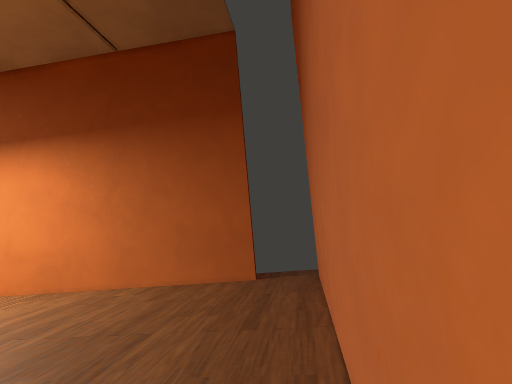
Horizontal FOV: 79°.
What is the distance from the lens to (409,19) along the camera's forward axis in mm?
315

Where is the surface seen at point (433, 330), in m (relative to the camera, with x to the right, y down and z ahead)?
(0.191, 0.149, 0.337)

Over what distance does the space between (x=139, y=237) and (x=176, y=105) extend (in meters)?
1.84

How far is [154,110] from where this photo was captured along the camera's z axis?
4282 mm

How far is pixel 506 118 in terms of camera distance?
18.8 centimetres

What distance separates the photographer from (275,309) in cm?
247.3

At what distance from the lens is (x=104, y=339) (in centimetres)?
210.9

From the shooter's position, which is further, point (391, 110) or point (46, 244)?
point (46, 244)

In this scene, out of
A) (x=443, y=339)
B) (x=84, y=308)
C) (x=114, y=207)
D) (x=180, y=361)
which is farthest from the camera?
(x=114, y=207)

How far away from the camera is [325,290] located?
8.493 ft

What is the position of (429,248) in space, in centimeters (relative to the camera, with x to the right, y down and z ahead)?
(18.0, 5.9, 32.5)

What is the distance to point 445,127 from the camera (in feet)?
0.87

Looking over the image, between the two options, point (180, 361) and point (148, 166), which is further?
point (148, 166)

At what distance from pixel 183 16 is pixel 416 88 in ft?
13.88

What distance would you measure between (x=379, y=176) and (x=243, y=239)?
3517 mm

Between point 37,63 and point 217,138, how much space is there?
2976mm

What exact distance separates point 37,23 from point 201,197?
2.85 m

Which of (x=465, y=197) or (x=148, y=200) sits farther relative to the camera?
(x=148, y=200)

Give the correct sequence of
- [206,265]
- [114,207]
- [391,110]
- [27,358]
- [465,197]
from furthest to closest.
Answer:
[114,207], [206,265], [27,358], [391,110], [465,197]

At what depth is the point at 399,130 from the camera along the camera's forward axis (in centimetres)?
37.9

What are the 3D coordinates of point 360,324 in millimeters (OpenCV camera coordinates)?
(286, 362, 856)

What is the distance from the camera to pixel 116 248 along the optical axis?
417.8cm

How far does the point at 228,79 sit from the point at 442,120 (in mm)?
4186
